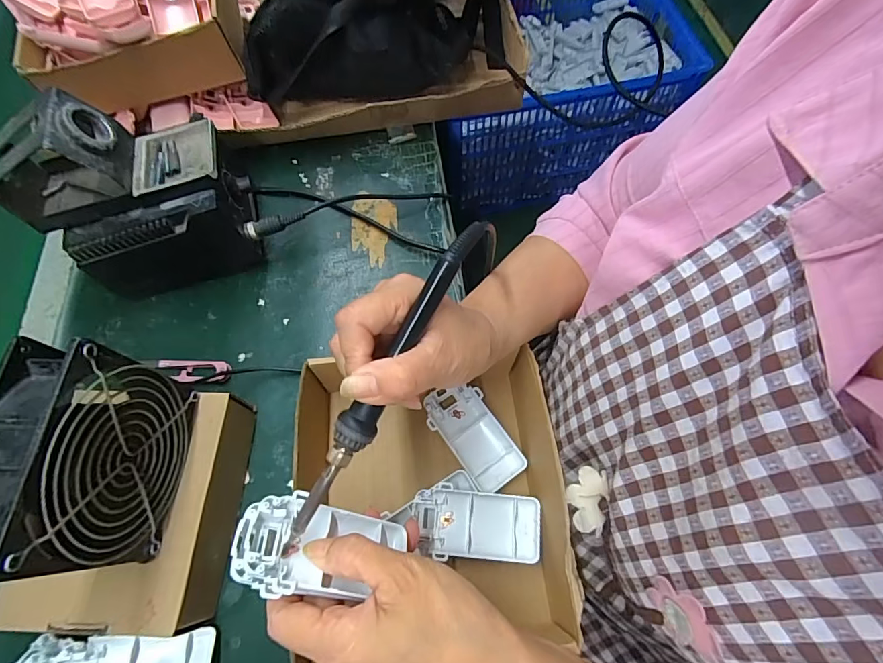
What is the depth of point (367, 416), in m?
0.24
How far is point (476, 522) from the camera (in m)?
0.33
